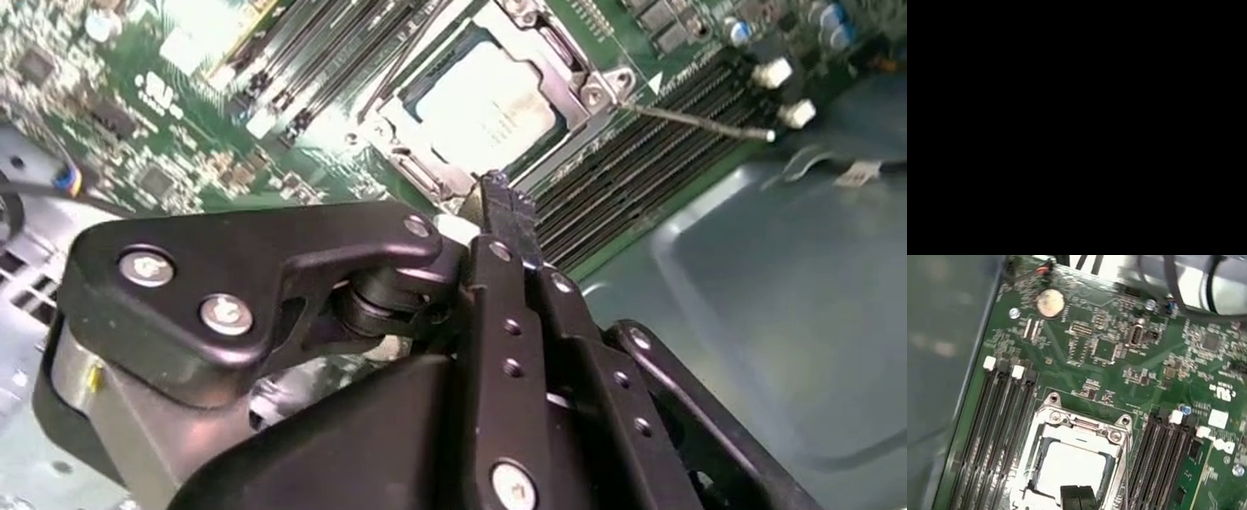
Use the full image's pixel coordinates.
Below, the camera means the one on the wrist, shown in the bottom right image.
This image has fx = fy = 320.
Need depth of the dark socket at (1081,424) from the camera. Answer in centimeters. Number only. 23.4
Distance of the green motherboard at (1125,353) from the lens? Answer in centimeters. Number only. 24.0
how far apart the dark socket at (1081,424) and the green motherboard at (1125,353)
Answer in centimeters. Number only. 6.2
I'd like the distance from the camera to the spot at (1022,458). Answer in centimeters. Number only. 23.7
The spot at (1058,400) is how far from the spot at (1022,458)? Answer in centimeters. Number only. 5.1
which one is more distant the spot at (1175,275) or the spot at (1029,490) spot at (1029,490)
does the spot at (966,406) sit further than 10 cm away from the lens yes
